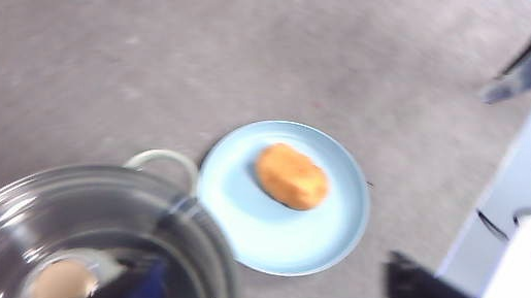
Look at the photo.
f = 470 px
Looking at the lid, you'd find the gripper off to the right in this shot.
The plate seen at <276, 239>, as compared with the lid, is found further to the right in the image.
